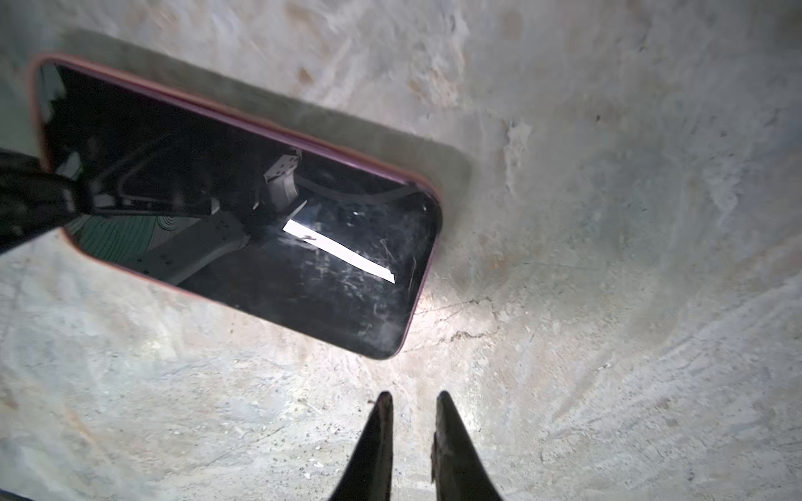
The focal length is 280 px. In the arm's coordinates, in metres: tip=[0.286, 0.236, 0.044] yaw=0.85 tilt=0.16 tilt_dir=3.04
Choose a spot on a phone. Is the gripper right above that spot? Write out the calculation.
Phone: at (243, 213)
Where the gripper would land: (417, 331)
Offset right in the picture ≈ -0.064 m
Offset up in the picture ≈ 0.056 m
Picture right, in the arm's axes = (cos(yaw), sin(yaw)) = (cos(0.85), sin(0.85)) = (0.660, 0.751)
Picture up, in the arm's axes = (-sin(yaw), cos(yaw)) = (-0.751, 0.660)
Move = offset right * picture right + offset up * picture up = -0.064 * (0.660, 0.751) + 0.056 * (-0.751, 0.660) = (-0.084, -0.011) m
Target = tip + move = (0.286, 0.236) + (-0.084, -0.011) = (0.202, 0.225) m
Length of the move = sqrt((-0.084)^2 + (-0.011)^2) = 0.085 m
Lined up (within 0.02 m)? 0.085 >= 0.02, so no
